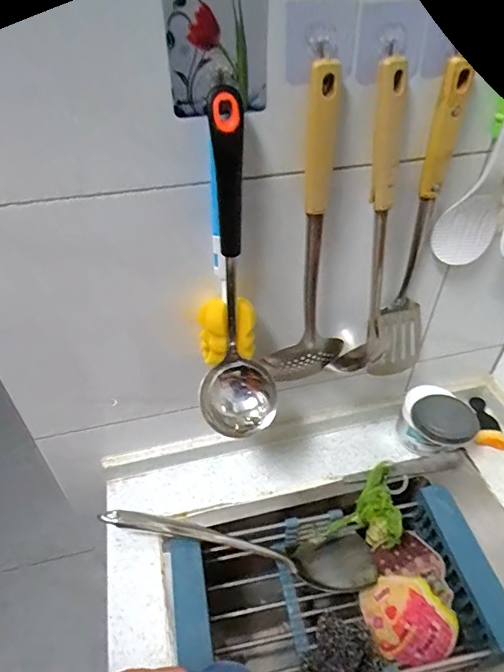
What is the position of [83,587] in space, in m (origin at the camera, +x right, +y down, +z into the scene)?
(-0.494, 0.737, 1.329)

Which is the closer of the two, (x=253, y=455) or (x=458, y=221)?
(x=458, y=221)

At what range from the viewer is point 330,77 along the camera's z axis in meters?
0.350

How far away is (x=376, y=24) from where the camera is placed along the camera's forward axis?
34.9 cm

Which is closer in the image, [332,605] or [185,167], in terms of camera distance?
[185,167]

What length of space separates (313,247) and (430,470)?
39.4 centimetres

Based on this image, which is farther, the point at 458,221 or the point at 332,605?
the point at 332,605

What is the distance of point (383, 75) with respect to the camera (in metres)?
0.361

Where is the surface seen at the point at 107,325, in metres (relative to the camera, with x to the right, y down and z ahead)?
(-0.187, -0.013, 0.590)

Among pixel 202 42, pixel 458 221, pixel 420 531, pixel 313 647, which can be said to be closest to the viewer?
pixel 202 42

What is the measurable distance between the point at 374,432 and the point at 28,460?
1.233 metres

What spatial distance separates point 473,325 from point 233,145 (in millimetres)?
451

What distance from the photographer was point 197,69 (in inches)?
13.30

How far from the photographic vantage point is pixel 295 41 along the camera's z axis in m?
0.343

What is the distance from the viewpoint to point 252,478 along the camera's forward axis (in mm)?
634

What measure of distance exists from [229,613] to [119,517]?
193mm

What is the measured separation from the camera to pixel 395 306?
555 mm

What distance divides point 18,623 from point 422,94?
1.561 m

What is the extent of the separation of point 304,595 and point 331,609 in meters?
0.037

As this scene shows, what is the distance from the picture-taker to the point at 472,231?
500 millimetres

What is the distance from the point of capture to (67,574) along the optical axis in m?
1.340

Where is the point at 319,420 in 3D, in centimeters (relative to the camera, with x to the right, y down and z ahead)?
(10.1, 12.5, 67.6)

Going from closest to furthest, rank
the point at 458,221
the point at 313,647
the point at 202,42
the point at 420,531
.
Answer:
the point at 202,42, the point at 458,221, the point at 313,647, the point at 420,531
